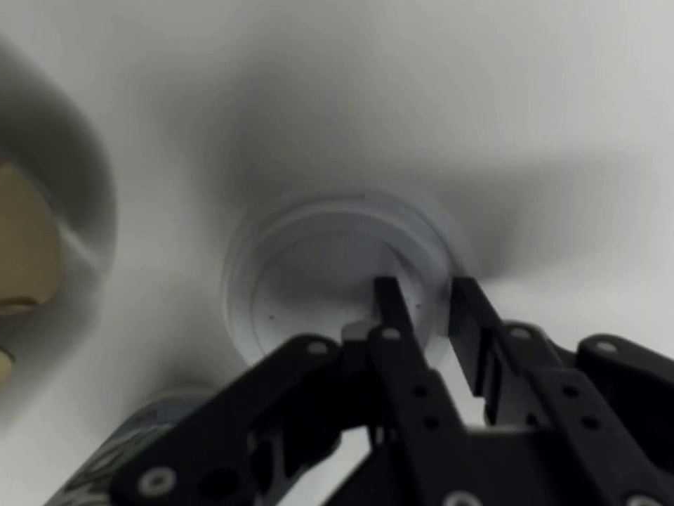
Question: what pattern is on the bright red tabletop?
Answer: The tabletop is plain white, not red, and has no pattern.

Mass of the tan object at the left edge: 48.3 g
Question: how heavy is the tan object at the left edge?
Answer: 48.3 g

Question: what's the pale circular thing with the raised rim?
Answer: round white lid or shallow dish

Question: How far away does the point at [331, 291] sit from the point where this was shot? No need to be exact.
Answer: About 17 cm.

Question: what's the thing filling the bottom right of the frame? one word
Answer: Gripper

